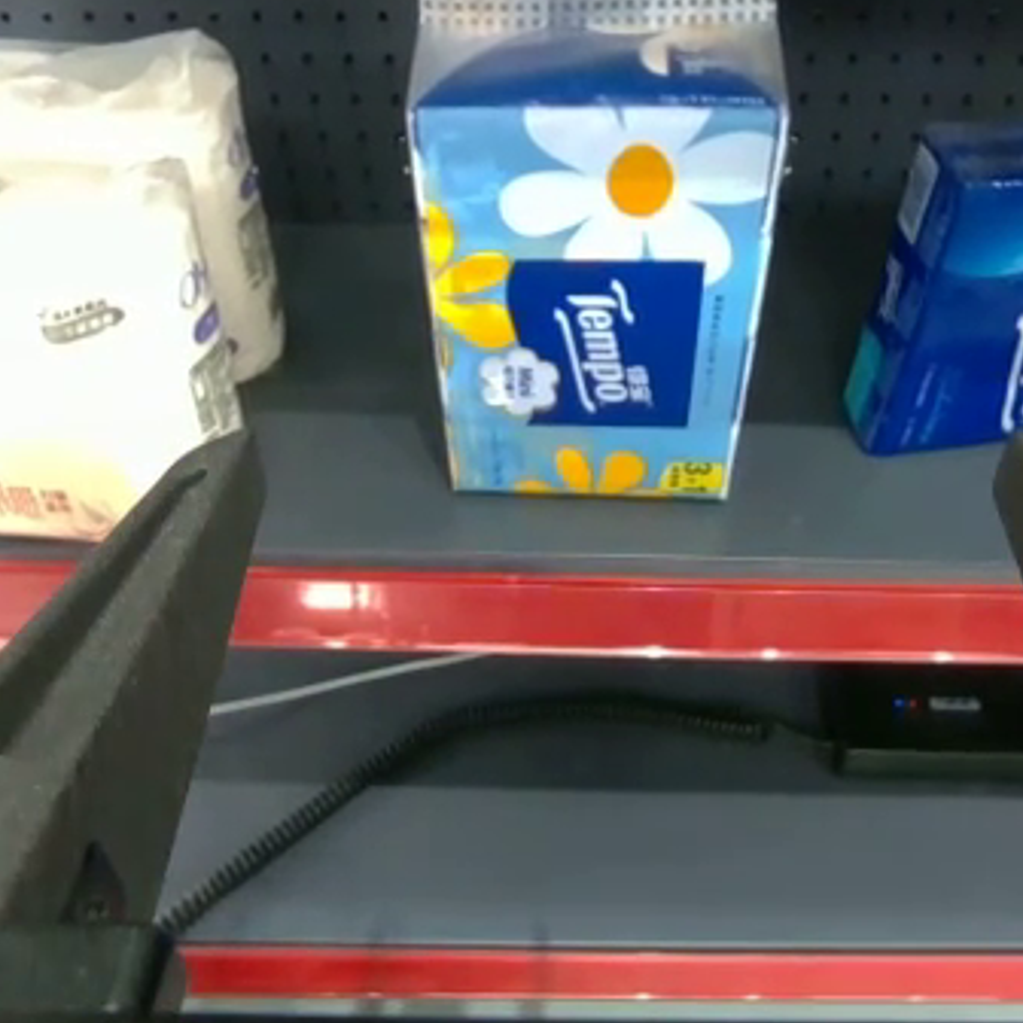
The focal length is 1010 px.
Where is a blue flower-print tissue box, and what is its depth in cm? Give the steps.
Position in the image: (595, 117)
Endpoints: (424, 225), (768, 225)
Size in the image = 768 − 424 = 344 px
Real size ≈ 12.8 cm
Distance = focal length × real size / size in the image = 1010 × 12.8 / 344 = 37.6 cm
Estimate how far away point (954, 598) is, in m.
0.456
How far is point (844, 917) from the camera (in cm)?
73.0
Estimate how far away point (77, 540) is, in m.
0.466
